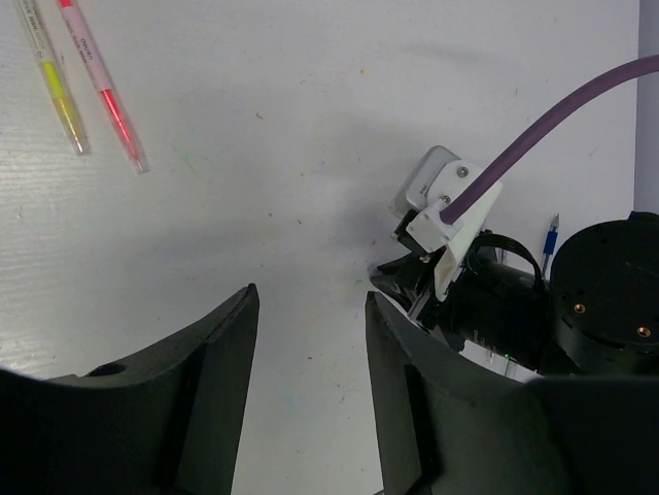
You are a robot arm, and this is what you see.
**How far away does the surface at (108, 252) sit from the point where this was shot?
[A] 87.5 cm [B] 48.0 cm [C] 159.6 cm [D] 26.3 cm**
D

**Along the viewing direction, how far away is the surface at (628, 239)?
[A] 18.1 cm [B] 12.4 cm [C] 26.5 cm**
A

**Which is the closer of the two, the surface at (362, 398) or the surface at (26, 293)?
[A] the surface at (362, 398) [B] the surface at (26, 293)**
B

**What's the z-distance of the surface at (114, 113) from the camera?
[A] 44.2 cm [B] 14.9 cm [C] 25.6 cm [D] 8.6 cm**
C

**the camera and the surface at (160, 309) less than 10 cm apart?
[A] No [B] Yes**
A

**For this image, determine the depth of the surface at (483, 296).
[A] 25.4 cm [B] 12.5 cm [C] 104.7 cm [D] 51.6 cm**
A

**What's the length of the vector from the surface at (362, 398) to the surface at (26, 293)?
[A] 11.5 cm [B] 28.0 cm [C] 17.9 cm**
B

